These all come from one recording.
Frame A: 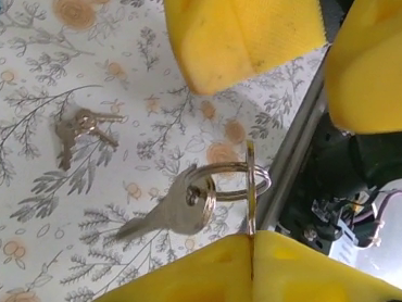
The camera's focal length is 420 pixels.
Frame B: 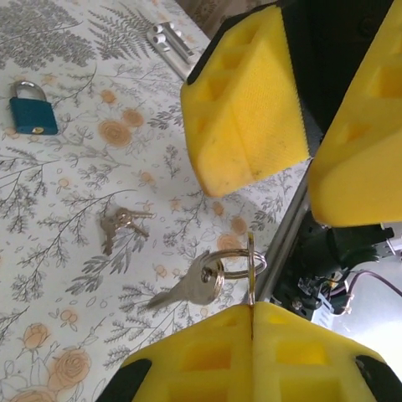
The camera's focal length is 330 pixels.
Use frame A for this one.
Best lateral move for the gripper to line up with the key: left.
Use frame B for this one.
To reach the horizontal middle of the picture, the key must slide right.
